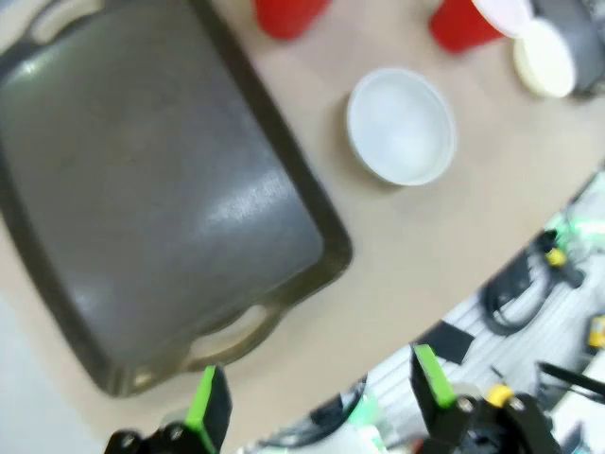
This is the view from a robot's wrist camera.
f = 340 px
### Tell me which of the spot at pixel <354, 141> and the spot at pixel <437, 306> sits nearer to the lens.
The spot at pixel <354, 141>.

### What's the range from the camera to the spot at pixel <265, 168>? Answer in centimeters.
Around 31.5 centimetres.

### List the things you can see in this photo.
A dark rectangular tray with handles, a white bowl, red cups, a cream-coloured cup or bowl, a dark grey object, black cables, and black gripper fingers with green strips.

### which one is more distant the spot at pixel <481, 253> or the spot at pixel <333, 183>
The spot at pixel <481, 253>.

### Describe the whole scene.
A dark rectangular tray with cut-out handles lies on a beige surface, with a white bowl to its right and red cups near the top edge. Past the edge of the surface, at the lower right, there is a clutter of black cables and small yellow and green items. Two black gripper fingers with bright green strips reach in from the bottom.

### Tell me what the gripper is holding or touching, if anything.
Nothing; the gripper is empty.

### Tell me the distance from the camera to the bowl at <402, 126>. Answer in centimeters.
Around 33.2 centimetres.

